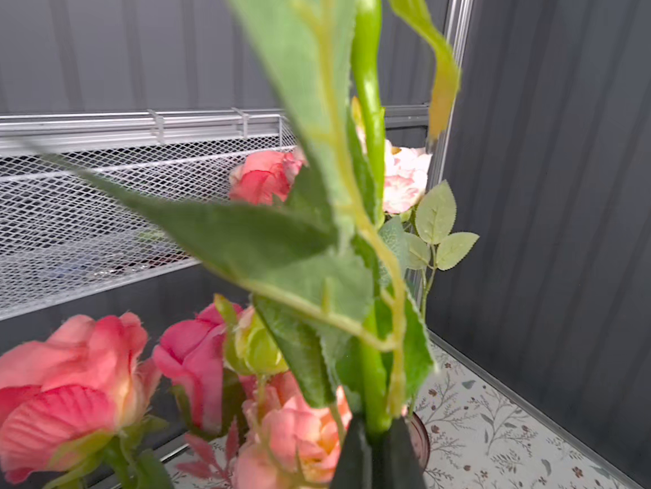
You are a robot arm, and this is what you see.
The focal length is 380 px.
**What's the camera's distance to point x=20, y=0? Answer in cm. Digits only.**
35

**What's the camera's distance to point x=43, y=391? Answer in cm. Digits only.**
18

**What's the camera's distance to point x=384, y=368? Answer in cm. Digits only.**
9

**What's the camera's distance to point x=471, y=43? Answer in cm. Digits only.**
66

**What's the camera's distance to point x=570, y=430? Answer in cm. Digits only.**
69

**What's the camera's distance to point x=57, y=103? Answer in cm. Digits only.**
40

